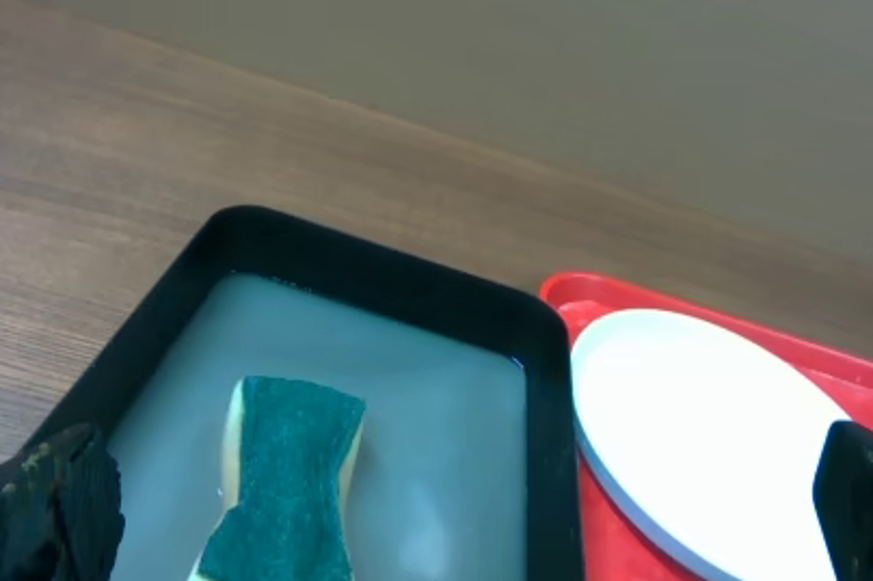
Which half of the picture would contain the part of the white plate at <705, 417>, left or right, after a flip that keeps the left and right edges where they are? Right.
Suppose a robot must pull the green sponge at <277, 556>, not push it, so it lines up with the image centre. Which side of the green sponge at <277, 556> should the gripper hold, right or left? Right.
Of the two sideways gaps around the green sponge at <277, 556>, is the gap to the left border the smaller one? Yes.
